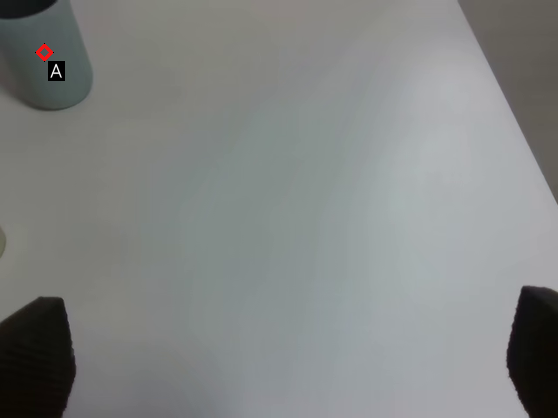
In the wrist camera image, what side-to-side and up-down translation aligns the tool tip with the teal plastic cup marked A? 166mm to the left, then 29mm up.
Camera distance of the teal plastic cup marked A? 394mm.
